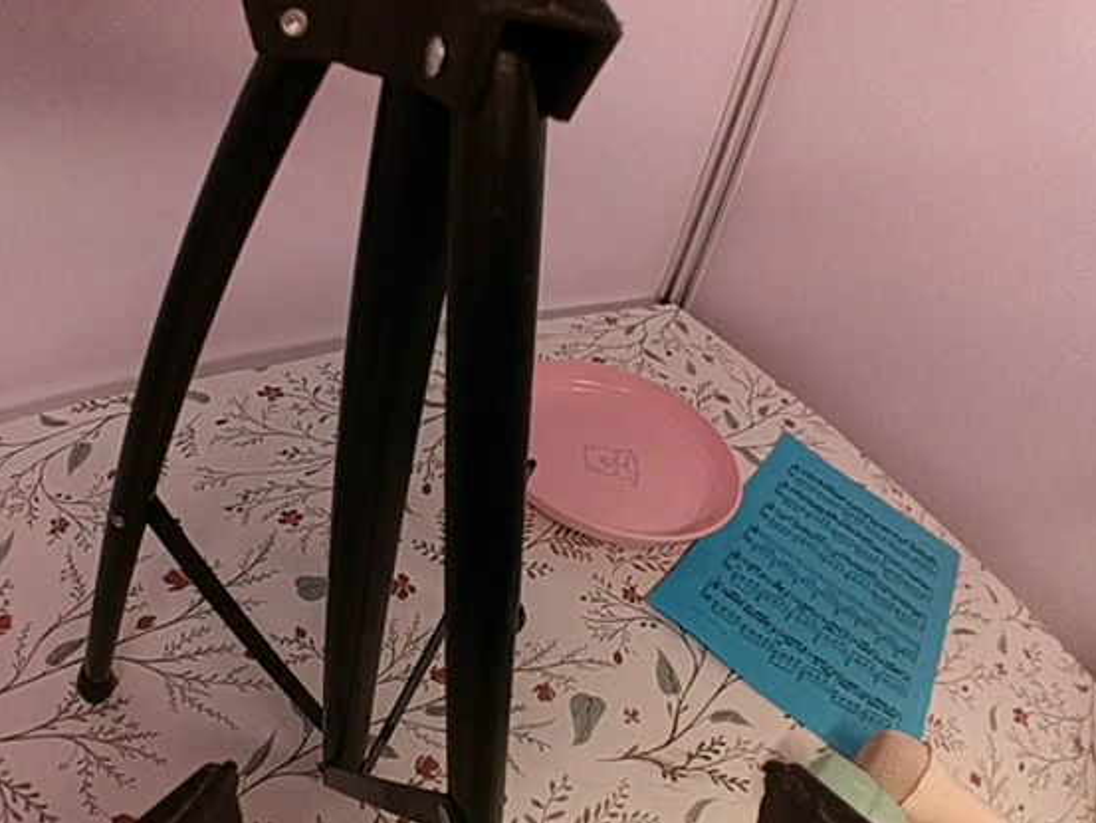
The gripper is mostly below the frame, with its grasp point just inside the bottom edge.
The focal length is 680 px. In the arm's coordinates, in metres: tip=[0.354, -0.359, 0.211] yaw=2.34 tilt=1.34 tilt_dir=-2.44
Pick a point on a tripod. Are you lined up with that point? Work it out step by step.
Tripod: at (476, 74)
Going straight down, the gripper lands: below the image
Error right in the image ≈ -0.025 m
Error up in the image ≈ 0.052 m
Image right, in the arm's axes = (cos(yaw), sin(yaw)) = (cos(2.34), sin(2.34)) = (-0.696, 0.718)
Image up, in the arm's axes = (-sin(yaw), cos(yaw)) = (-0.718, -0.696)
Move = error right × image right + error up × image up = -0.025 × (-0.696, 0.718) + 0.052 × (-0.718, -0.696) = (-0.020, -0.054) m
Goal = tip + move = (0.354, -0.359) + (-0.020, -0.054) = (0.334, -0.413) m
Length of the move = √((-0.020)² + (-0.054)²) = 0.058 m
Lined up (within 0.02 m)? 0.058 ≥ 0.02, so no
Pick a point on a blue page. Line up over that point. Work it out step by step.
Blue page: at (819, 593)
Going straight down, the gripper lands: below the image
Error right in the image ≈ 0.287 m
Error up in the image ≈ 0.248 m
Image right, in the arm's axes = (cos(yaw), sin(yaw)) = (cos(2.34), sin(2.34)) = (-0.696, 0.718)
Image up, in the arm's axes = (-sin(yaw), cos(yaw)) = (-0.718, -0.696)
Move = error right × image right + error up × image up = 0.287 × (-0.696, 0.718) + 0.248 × (-0.718, -0.696) = (-0.378, 0.033) m
Goal = tip + move = (0.354, -0.359) + (-0.378, 0.033) = (-0.024, -0.326) m
Length of the move = √((-0.378)² + 0.033²) = 0.379 m
Lined up before the move (within 0.02 m)? 0.379 ≥ 0.02, so no
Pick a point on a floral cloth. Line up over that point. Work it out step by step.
Floral cloth: at (4, 778)
Going straight down, the gripper lands: below the image
Error right in the image ≈ -0.181 m
Error up in the image ≈ 0.047 m
Image right, in the arm's axes = (cos(yaw), sin(yaw)) = (cos(2.34), sin(2.34)) = (-0.696, 0.718)
Image up, in the arm's axes = (-sin(yaw), cos(yaw)) = (-0.718, -0.696)
Move = error right × image right + error up × image up = -0.181 × (-0.696, 0.718) + 0.047 × (-0.718, -0.696) = (0.092, -0.163) m
Goal = tip + move = (0.354, -0.359) + (0.092, -0.163) = (0.446, -0.522) m
Length of the move = √(0.092² + (-0.163)²) = 0.187 m
Lined up before the move (within 0.02 m)? 0.187 ≥ 0.02, so no
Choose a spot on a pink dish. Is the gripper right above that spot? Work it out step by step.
Pink dish: at (635, 470)
Going straight down, the gripper lands: below the image
Error right in the image ≈ 0.151 m
Error up in the image ≈ 0.342 m
Image right, in the arm's axes = (cos(yaw), sin(yaw)) = (cos(2.34), sin(2.34)) = (-0.696, 0.718)
Image up, in the arm's axes = (-sin(yaw), cos(yaw)) = (-0.718, -0.696)
Move = error right × image right + error up × image up = 0.151 × (-0.696, 0.718) + 0.342 × (-0.718, -0.696) = (-0.351, -0.130) m
Goal = tip + move = (0.354, -0.359) + (-0.351, -0.130) = (0.003, -0.489) m
Length of the move = √((-0.351)² + (-0.130)²) = 0.374 m
Lined up (within 0.02 m)? 0.374 ≥ 0.02, so no
